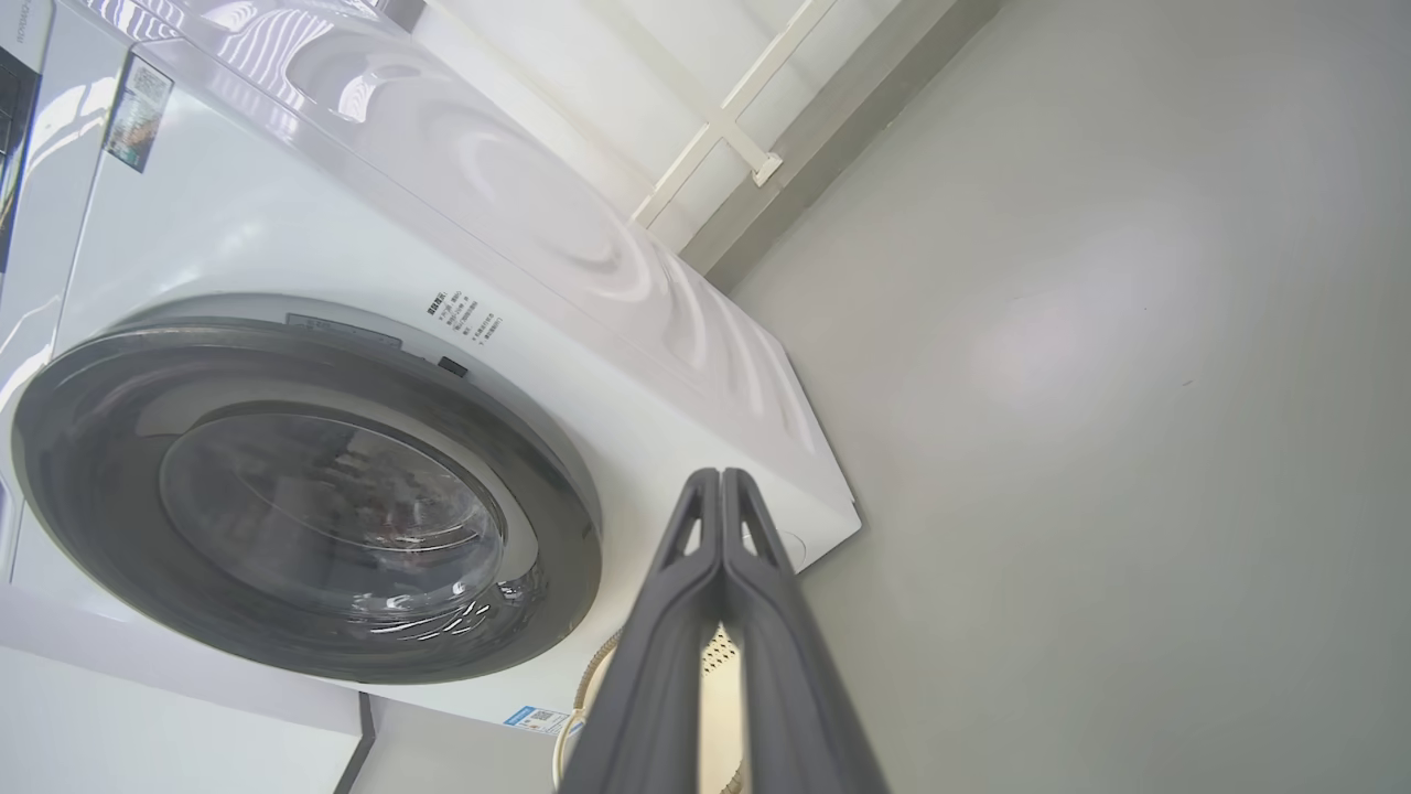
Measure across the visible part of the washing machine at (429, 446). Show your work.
Real size ~ 81.9 cm
Edge pixels: (429, 55), (429, 706)
Size in the image = 706 - 55 = 651 px
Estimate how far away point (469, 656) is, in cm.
61.9
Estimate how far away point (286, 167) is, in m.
0.33
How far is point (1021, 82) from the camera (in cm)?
84.3
